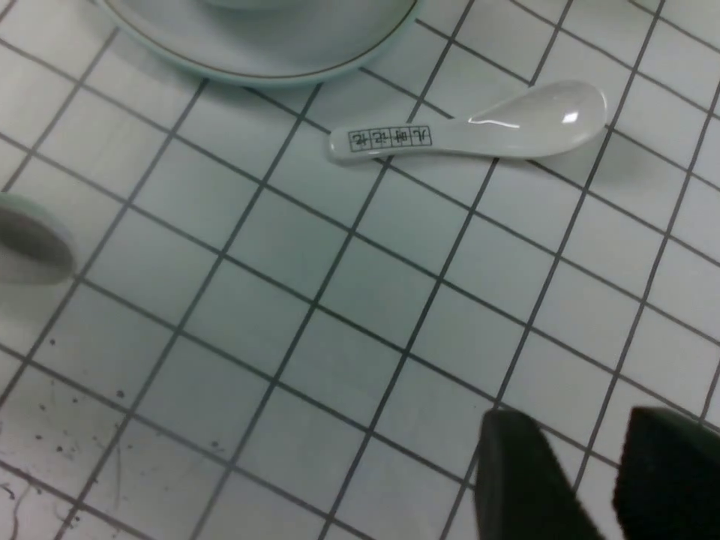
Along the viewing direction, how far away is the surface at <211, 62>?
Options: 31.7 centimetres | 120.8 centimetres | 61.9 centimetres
31.7 centimetres
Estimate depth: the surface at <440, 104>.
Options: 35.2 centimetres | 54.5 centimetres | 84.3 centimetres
35.2 centimetres
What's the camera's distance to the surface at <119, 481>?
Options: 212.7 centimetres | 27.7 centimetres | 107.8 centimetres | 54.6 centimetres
27.7 centimetres
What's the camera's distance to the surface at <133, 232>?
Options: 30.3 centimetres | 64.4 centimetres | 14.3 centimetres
30.3 centimetres
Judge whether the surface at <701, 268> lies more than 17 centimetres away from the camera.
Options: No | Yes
Yes
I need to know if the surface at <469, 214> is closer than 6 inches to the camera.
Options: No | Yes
No
